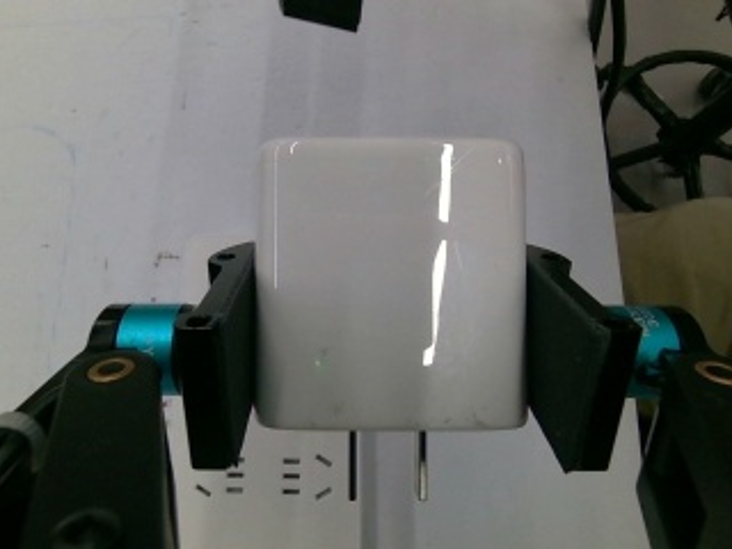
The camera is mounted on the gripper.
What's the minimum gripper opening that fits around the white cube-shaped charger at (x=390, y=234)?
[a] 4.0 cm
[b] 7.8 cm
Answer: a
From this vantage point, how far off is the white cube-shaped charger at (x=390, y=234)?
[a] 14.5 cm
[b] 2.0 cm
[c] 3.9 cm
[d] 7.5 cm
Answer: d
